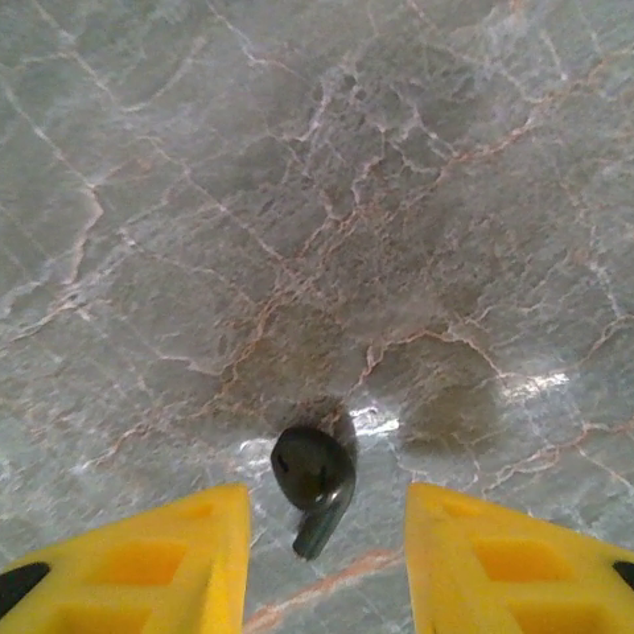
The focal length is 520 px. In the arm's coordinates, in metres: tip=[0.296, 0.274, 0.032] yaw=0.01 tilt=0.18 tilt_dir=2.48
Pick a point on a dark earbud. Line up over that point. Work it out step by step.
Dark earbud: at (312, 473)
Where the gripper would land: (333, 482)
Error right in the image: about -0.004 m
Error up in the image: about 0.001 m
Image right, in the arm's axes = (cos(yaw), sin(yaw)) = (cos(0.01), sin(0.01)) = (1.000, 0.010)
Image up, in the arm's axes = (-sin(yaw), cos(yaw)) = (-0.010, 1.000)
Move = error right * image right + error up * image up = -0.004 * (1.000, 0.010) + 0.001 * (-0.010, 1.000) = (-0.004, 0.001) m
Target = tip + move = (0.296, 0.274) + (-0.004, 0.001) = (0.292, 0.275) m
Distance to move = sqrt((-0.004)^2 + 0.001^2) = 0.004 m
Lined up already (within 0.02 m)? 0.004 < 0.02, so yes
